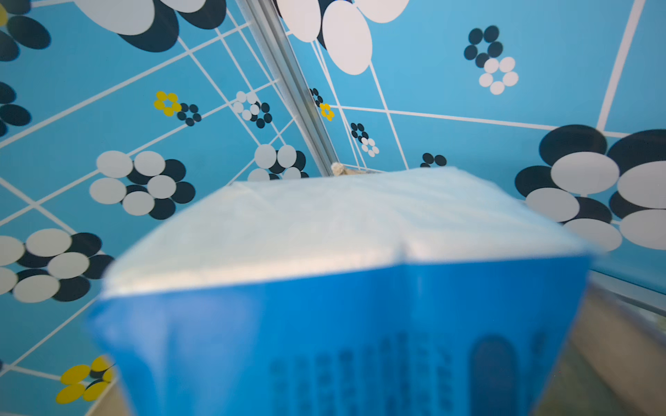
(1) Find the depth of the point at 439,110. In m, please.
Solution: About 0.328 meters
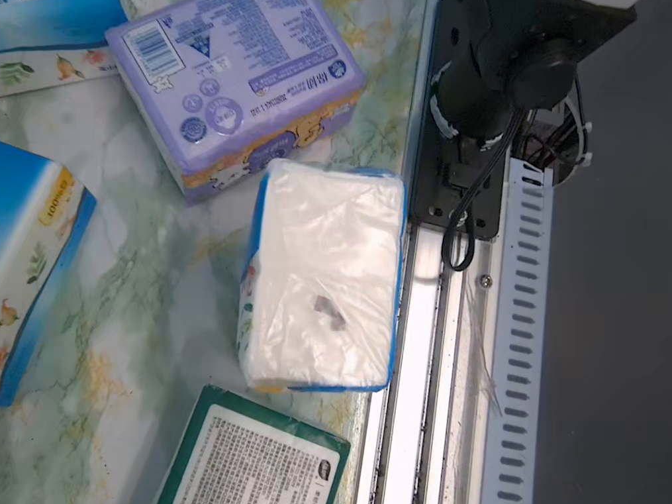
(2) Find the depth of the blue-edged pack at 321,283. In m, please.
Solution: About 0.189 meters
